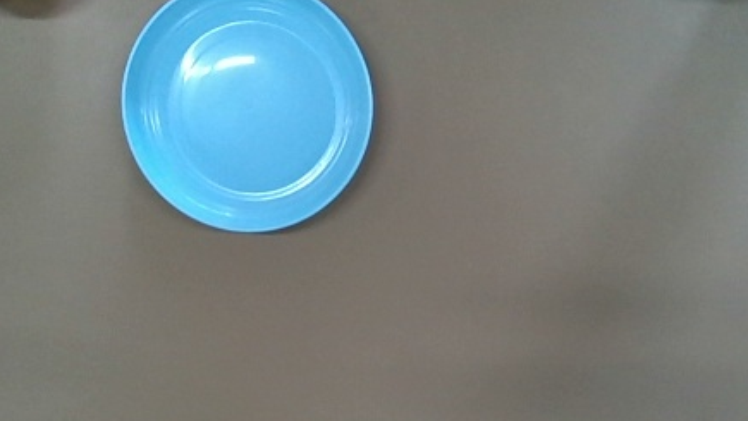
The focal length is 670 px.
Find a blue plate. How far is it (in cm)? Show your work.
Location: (248, 90)
Endpoints: (122, 103), (372, 103)
Span in pixels = 372 − 122 = 250 px
Physical span ≈ 19.9 cm
Distance = focal length × physical span ÷ span in pixels = 670 × 19.9 ÷ 250 = 53.3 cm
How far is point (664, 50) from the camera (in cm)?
53.2
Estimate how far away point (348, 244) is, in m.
0.56
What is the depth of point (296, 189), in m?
0.55
